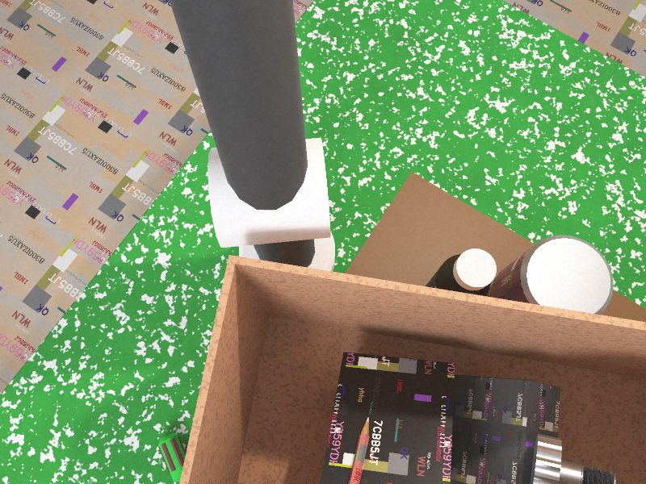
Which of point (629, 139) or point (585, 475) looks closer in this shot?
point (585, 475)

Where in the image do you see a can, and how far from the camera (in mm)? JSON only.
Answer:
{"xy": [558, 276], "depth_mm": 476}

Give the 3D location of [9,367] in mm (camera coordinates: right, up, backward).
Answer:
(-635, -254, -1208)

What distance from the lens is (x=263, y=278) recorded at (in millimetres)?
399

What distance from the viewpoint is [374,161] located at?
2.046ft

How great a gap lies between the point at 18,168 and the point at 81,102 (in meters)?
0.203

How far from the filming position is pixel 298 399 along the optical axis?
21.88 inches

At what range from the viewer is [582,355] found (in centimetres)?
48.5

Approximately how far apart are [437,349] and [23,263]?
102.3cm

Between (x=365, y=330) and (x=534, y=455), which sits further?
(x=365, y=330)

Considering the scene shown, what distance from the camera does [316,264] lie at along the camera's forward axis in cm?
55.8

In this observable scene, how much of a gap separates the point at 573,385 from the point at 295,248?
29.9 cm

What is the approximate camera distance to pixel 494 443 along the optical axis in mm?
479

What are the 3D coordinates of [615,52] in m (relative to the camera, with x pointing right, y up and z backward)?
(0.681, 0.442, -1.389)

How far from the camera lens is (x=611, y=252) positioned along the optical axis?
0.595 m

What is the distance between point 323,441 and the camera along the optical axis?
1.790ft

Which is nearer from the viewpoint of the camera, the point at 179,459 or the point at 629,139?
the point at 179,459

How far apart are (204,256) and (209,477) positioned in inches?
9.84
